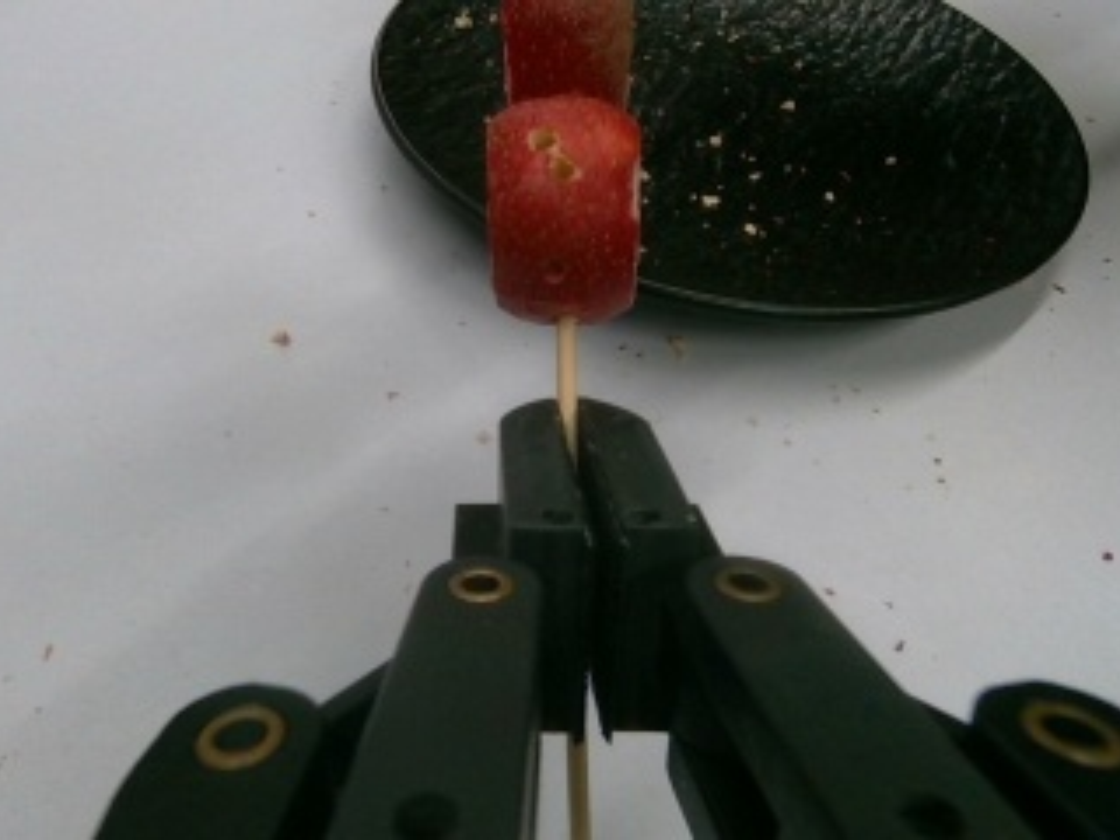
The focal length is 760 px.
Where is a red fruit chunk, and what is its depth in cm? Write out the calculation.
Pixel: (561, 138)
Edge pixels: (563, 99), (563, 316)
Apparent span = 316 - 99 = 217 px
True span ~ 2.6 cm
Depth = focal length * true span / apparent span = 760 * 2.6 / 217 = 9.1 cm
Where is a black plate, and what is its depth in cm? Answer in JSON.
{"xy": [866, 190], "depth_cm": 21.6}
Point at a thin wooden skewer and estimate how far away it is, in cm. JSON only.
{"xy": [565, 323], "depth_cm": 9.9}
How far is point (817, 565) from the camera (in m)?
0.156
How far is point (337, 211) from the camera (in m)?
0.215
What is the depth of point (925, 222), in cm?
20.5
